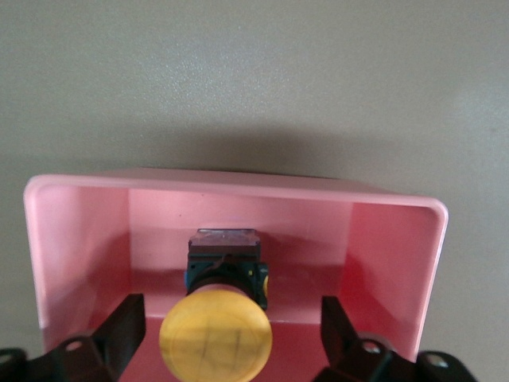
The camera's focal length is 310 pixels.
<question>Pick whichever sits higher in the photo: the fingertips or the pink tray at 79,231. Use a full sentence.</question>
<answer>The pink tray at 79,231 is higher in the photo.</answer>
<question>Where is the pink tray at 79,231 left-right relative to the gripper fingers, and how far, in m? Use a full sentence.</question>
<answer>Seen from the wrist camera, the pink tray at 79,231 is offset from the fingertips by 0.062 m left.</answer>
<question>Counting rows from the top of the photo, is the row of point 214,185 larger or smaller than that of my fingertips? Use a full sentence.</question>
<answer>The row number is smaller for point 214,185.</answer>
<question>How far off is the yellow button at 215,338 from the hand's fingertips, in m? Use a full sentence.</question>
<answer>Measured from the fingertips, the yellow button at 215,338 is 0.062 m away.</answer>
